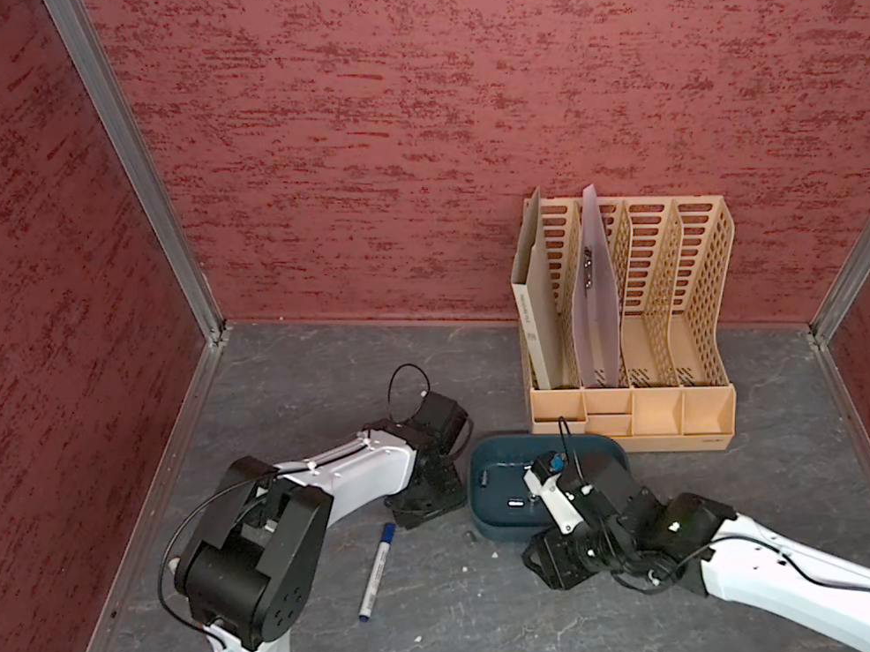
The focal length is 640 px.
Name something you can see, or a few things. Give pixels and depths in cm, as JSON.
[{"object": "pale pink paper sheet", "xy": [595, 336], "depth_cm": 121.2}, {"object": "wooden file organizer rack", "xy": [676, 393], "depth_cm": 103.2}]
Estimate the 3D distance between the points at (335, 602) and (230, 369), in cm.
49.8
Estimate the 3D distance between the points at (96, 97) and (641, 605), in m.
1.044
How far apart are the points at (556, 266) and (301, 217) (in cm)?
44.1
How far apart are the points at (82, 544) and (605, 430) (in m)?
0.782
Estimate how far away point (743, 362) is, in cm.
118.5
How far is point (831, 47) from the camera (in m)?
0.867
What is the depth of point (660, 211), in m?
1.057
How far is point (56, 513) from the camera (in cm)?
82.5
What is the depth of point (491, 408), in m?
1.102
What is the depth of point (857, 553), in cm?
94.5
